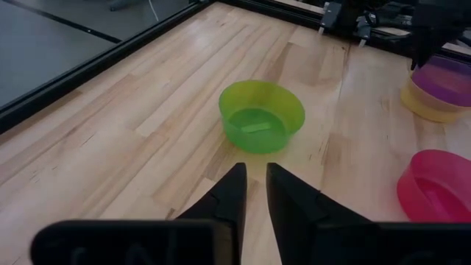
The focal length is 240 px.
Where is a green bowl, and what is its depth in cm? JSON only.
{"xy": [262, 110], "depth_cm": 38.3}
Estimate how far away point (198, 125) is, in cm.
34.3
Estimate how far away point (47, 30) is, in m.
2.363
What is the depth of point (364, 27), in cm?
61.8
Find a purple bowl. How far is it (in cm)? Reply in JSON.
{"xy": [452, 92], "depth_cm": 42.9}
